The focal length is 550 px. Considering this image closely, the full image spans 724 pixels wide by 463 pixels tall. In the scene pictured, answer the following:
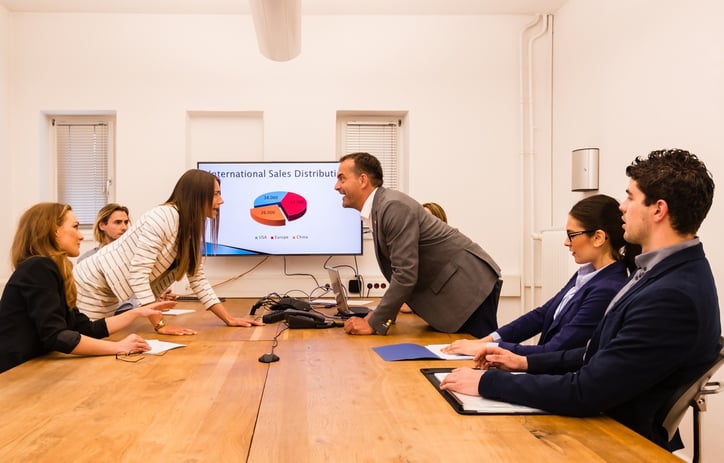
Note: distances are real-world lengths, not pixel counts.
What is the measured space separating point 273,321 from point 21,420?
142 centimetres

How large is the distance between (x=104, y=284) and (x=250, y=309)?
0.90 meters

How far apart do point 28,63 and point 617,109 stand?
4.06 m

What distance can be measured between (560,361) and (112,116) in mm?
3869

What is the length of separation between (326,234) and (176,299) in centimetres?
112

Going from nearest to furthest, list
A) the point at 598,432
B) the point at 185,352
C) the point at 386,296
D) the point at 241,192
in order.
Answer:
the point at 598,432
the point at 185,352
the point at 386,296
the point at 241,192

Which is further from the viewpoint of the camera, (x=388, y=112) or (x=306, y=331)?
(x=388, y=112)

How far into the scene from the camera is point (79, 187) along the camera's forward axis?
4250 millimetres

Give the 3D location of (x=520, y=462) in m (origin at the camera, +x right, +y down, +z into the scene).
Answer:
(0.27, 0.40, 0.95)

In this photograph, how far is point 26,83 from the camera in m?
4.03

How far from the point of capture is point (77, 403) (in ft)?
4.29

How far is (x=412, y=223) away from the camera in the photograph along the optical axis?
229 cm

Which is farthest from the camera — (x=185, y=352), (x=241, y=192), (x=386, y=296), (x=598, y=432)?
(x=241, y=192)

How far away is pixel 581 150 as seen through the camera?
354 cm

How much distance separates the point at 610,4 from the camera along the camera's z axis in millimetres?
3379

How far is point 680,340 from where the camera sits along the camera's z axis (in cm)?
112

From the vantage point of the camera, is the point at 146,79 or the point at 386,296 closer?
the point at 386,296

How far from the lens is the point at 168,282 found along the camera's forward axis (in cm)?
262

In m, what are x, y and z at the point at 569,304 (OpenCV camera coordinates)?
(0.65, 0.23, 1.73)

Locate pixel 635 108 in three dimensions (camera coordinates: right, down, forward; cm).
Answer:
(155, -70, 312)

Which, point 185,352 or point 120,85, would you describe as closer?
point 185,352

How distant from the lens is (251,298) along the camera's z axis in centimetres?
396

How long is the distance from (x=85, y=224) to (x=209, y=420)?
3.54m
